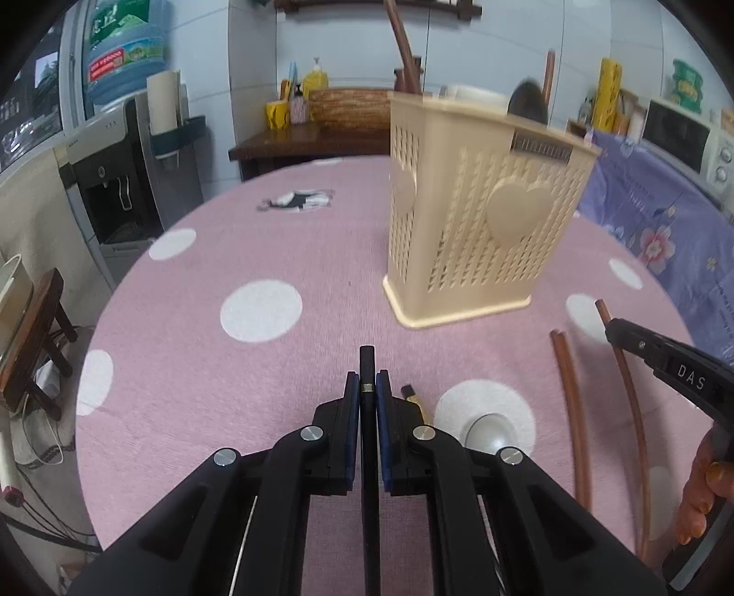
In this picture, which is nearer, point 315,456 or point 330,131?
point 315,456

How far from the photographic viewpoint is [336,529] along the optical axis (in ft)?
0.367

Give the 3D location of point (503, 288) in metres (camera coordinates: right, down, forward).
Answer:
(0.108, -0.016, 0.206)

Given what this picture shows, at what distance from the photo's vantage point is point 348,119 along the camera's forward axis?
0.636 m

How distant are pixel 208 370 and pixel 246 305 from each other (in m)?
0.066

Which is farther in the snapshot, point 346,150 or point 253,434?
point 346,150

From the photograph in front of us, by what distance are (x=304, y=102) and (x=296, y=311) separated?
0.954 metres

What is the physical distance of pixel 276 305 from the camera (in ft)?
0.727

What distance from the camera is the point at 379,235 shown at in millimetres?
300

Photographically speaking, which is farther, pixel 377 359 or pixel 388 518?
pixel 377 359

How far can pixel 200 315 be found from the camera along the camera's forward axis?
211 mm

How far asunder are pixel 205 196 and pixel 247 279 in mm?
807

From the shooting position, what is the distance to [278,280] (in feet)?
0.799

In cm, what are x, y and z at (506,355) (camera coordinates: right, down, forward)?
(10.5, 3.7, 19.3)

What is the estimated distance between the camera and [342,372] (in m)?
0.182

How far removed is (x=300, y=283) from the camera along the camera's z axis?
9.50 inches

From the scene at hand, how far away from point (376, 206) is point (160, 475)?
1.184 ft
